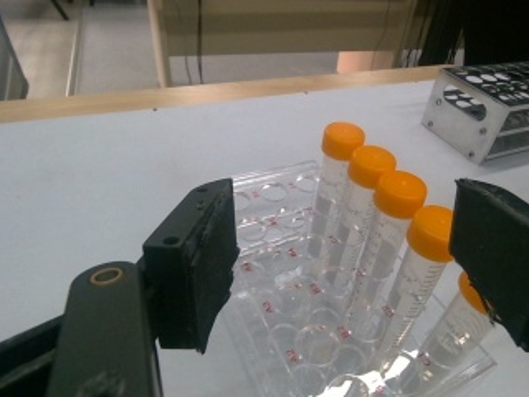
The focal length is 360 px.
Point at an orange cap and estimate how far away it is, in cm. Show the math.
Position in the image: (400, 189)
Endpoints: (378, 183), (420, 205)
Span in the image = sqrt((420 - 378)^2 + (205 - 183)^2) = 47 px
Physical span: about 1.9 cm
Depth = focal length * physical span / span in the image = 360 * 1.9 / 47 = 14.6 cm
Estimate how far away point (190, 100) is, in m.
0.492
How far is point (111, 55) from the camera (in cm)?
234.7
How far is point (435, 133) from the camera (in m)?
0.447
